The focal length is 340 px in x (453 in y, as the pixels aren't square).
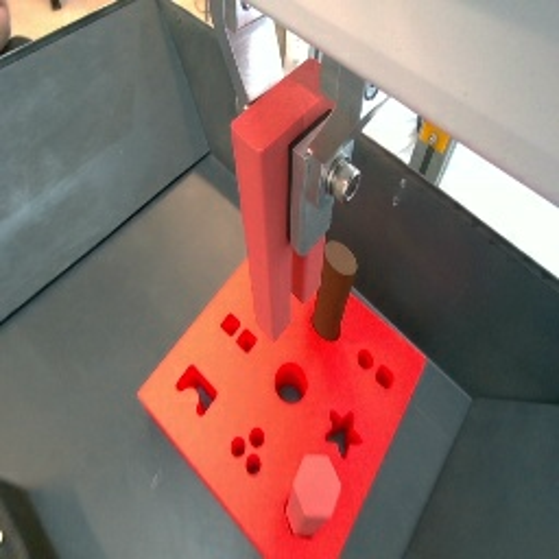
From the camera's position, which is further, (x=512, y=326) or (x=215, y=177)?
(x=215, y=177)

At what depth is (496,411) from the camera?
38.7cm

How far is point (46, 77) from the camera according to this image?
464mm

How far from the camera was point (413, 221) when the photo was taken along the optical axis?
398 mm

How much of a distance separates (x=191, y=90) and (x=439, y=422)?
0.525 meters

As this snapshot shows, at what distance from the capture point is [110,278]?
481 millimetres

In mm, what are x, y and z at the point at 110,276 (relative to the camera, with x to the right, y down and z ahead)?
(-232, -3, 483)

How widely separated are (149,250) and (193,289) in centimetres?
8.7

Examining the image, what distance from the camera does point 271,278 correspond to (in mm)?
159

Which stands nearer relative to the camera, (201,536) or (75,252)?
(201,536)

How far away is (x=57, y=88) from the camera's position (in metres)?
0.471

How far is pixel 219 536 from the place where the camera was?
0.352 meters

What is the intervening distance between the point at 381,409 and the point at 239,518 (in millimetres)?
166

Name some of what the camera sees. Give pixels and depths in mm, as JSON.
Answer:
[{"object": "dark grey cylinder", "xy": [330, 295], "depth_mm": 339}, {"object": "board", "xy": [241, 394], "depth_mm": 365}, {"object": "thick red hexagonal peg", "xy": [313, 507], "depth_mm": 229}]

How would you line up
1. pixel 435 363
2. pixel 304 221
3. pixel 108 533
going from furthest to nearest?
pixel 435 363 → pixel 108 533 → pixel 304 221

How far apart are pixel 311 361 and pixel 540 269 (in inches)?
9.38

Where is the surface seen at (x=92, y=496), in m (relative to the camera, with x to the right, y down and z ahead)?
(-0.194, 0.176, 0.364)

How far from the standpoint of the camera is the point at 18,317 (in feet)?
1.482
